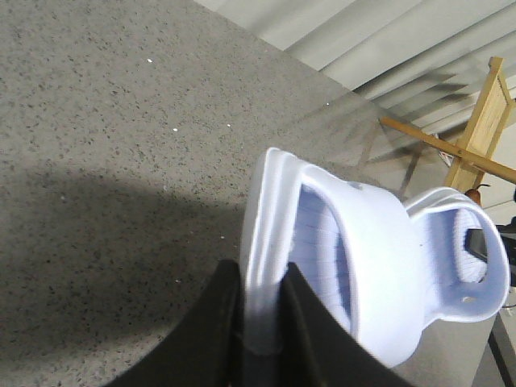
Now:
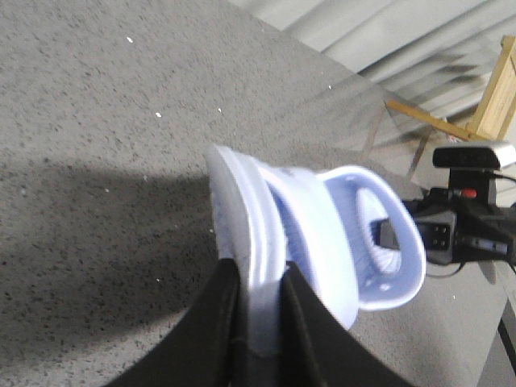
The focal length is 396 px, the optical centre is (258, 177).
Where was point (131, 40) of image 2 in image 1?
[150, 61]
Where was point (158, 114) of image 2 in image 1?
[175, 129]
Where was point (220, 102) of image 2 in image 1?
[229, 118]
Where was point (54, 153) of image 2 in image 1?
[88, 164]
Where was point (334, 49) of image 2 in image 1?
[331, 68]
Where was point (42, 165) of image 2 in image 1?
[78, 174]
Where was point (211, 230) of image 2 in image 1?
[222, 236]
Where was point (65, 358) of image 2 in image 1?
[99, 348]
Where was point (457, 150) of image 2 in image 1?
moved
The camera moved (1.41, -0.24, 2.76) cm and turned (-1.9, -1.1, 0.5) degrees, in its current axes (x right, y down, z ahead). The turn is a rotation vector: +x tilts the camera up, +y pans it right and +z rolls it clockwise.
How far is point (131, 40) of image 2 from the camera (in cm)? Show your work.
Same point in image 1: (150, 61)
Lens distortion: small
Corrected for the turn = (150, 61) rotated by (1.9, 1.1, -0.5) degrees = (156, 48)
Parallax in x = 156 − 131 = 25 px
Pixels from centre = 156 − 258 = -102 px
Depth = (focal length × move right − pixels from centre × move ahead) ÷ parallax = (396 × 1.41 − (-102) × 2.76) ÷ 25 = (558.36 − (-281.52)) ÷ 25 = 839.88 ÷ 25 = 33.6 cm
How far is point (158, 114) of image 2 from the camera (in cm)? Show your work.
Same point in image 1: (175, 129)
Lens distortion: small
Corrected for the turn = (175, 129) rotated by (1.9, 1.1, -0.5) degrees = (182, 117)
Parallax in x = 182 − 158 = 24 px
Pixels from centre = 182 − 258 = -76 px
Depth = (focal length × move right − pixels from centre × move ahead) ÷ parallax = (396 × 1.41 − (-76) × 2.76) ÷ 24 = (558.36 − (-209.76)) ÷ 24 = 768.12 ÷ 24 = 32.0 cm
